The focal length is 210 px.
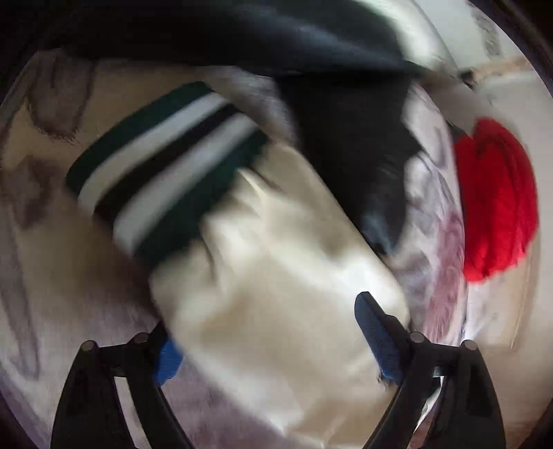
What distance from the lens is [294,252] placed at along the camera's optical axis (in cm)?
13.1

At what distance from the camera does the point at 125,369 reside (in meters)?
0.048

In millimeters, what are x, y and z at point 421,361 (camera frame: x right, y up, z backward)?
(52, -46, -51)

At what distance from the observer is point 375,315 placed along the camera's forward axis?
86 mm

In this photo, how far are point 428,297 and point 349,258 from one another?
328mm

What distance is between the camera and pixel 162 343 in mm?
70

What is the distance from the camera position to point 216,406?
12.9 cm

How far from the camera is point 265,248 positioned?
12.5cm

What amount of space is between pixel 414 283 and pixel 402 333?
0.912ft

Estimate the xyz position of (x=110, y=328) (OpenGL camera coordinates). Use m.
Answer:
(-0.127, -0.073, -0.111)

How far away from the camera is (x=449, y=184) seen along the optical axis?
47.4 cm

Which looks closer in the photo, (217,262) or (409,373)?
(409,373)

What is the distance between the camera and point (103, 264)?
0.110 m

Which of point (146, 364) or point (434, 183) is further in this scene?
point (434, 183)

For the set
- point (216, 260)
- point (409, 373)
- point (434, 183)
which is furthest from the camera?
point (434, 183)

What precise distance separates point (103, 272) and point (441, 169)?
27.63 inches

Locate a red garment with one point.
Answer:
(497,200)

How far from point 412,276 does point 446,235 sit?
26.0 cm
